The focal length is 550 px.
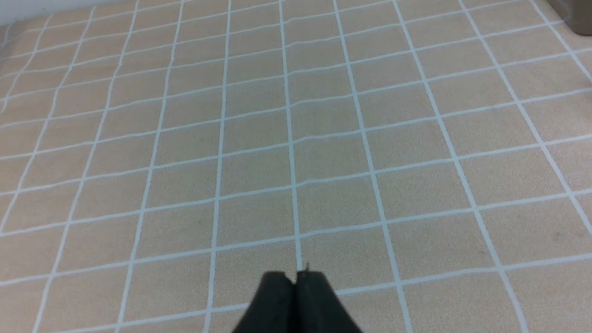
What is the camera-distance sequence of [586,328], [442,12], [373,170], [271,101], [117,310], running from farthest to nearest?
[442,12]
[271,101]
[373,170]
[117,310]
[586,328]

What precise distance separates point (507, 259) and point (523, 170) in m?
0.059

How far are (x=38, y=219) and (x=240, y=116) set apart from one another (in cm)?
14.7

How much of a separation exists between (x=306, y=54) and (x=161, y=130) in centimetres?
12.5

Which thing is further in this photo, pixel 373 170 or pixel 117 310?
pixel 373 170

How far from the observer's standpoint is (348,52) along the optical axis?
1.355 ft

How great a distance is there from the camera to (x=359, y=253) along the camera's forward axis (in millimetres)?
274

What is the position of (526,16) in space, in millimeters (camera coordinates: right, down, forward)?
(165, -107, 401)

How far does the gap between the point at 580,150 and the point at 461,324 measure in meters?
0.126

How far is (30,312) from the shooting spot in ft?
0.952

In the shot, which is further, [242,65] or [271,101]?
[242,65]

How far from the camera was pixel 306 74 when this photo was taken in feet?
1.317

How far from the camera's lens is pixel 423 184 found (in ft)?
0.976

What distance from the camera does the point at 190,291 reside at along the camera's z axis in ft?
0.921

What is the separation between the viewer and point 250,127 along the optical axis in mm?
370

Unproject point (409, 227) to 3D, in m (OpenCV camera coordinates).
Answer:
(0.057, 0.031, 0.278)

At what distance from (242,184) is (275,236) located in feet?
0.160

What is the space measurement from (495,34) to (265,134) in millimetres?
176

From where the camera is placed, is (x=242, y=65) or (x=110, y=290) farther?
(x=242, y=65)

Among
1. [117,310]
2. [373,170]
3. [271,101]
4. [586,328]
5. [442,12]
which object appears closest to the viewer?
[586,328]

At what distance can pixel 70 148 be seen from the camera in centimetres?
39.1

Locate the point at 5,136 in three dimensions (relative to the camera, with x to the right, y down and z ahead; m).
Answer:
(-0.223, -0.023, 0.418)

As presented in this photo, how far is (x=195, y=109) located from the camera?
0.399 metres
